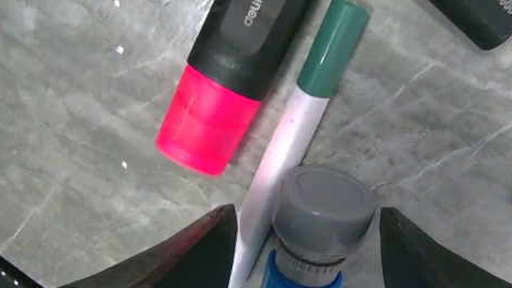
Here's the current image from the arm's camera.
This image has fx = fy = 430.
| the green cap estimated length (inches) | 1.2 |
| required jaw opening for the green cap (inches) | 0.5 |
| the green cap camera range (inches) | 5.2 |
